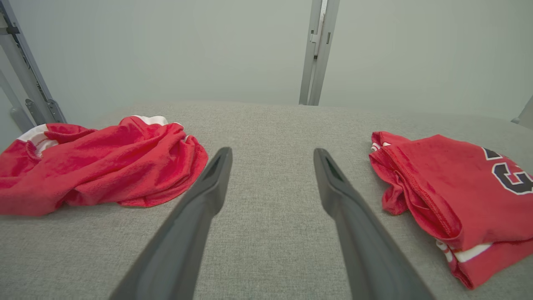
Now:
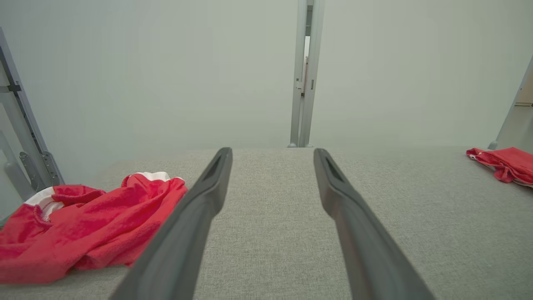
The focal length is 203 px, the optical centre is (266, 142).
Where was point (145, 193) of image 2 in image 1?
[141, 135]
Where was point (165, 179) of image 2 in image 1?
[162, 123]
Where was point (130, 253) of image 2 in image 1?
[121, 191]
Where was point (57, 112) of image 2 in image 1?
[58, 58]
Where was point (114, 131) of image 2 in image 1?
[117, 81]
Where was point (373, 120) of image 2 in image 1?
[391, 83]
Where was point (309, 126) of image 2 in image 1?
[321, 86]
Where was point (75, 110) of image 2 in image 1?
[76, 56]
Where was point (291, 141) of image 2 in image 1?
[300, 101]
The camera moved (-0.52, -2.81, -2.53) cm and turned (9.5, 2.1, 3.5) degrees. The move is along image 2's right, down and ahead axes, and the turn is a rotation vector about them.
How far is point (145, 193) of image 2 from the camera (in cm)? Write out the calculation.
In image 1: (141, 135)
Lens distortion: small
Without the rotation = (141, 135) rotated by (-9.5, -2.1, -3.5) degrees = (130, 177)
Shift in y = 177 - 193 = -16 px
Pixels from centre = 177 - 142 = 35 px
Depth = (focal length * move down - pixels from centre * move ahead) / shift = (203 * (-2.81) - 35 * (-2.53)) / (-16) = (-570.43 - (-88.55)) / (-16) = -481.88 / (-16) = 30.1 cm
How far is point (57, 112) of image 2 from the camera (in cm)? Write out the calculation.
In image 1: (58, 58)
Lens distortion: too large to triangulate
Depth by eye ~ 73.9 cm
